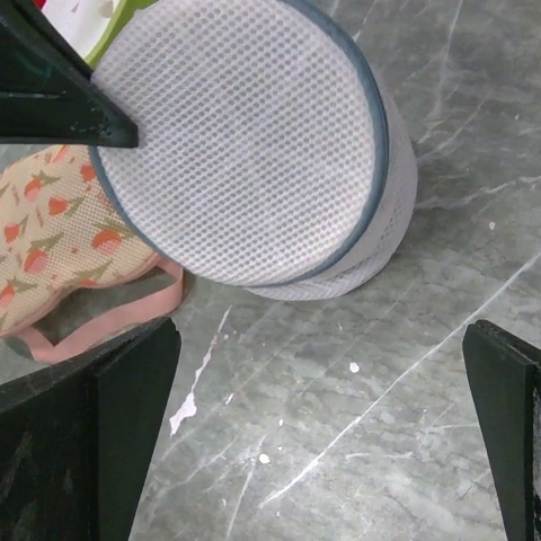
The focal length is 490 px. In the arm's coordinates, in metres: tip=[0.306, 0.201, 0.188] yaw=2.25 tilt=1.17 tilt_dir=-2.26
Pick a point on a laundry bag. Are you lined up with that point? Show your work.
Laundry bag: pixel (262, 188)
Going straight down, the gripper lands at: (451, 364)
Offset right in the picture ≈ -0.073 m
Offset up in the picture ≈ 0.087 m
Picture right, in the arm's axes = (cos(yaw), sin(yaw)) = (cos(2.25), sin(2.25)) = (-0.628, 0.778)
Picture up, in the arm's axes = (-sin(yaw), cos(yaw)) = (-0.778, -0.628)
Move = offset right * picture right + offset up * picture up = -0.073 * (-0.628, 0.778) + 0.087 * (-0.778, -0.628) = (-0.022, -0.111) m
Target = tip + move = (0.306, 0.201) + (-0.022, -0.111) = (0.284, 0.090) m
Length of the move = sqrt((-0.022)^2 + (-0.111)^2) = 0.113 m
Lined up (within 0.02 m)? 0.113 >= 0.02, so no
